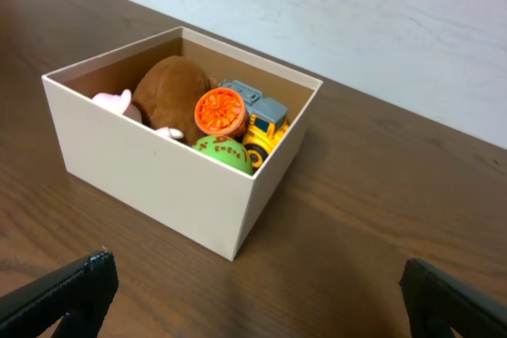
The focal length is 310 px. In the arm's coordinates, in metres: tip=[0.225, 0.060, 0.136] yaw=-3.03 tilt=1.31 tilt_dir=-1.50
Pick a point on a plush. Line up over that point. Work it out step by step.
Plush: at (175, 84)
Going straight down, the gripper lands: below the image
Offset right in the image ~ -0.076 m
Offset up in the image ~ 0.236 m
Image right, in the arm's axes = (cos(yaw), sin(yaw)) = (cos(-3.03), sin(-3.03)) = (-0.994, -0.111)
Image up, in the arm's axes = (-sin(yaw), cos(yaw)) = (0.111, -0.994)
Move = offset right * image right + offset up * image up = -0.076 * (-0.994, -0.111) + 0.236 * (0.111, -0.994) = (0.102, -0.226) m
Target = tip + move = (0.225, 0.060) + (0.102, -0.226) = (0.327, -0.166) m
Length of the move = sqrt(0.102**2 + (-0.226)**2) = 0.248 m
Lined up before the move (within 0.02 m)? 0.248 >= 0.02, so no
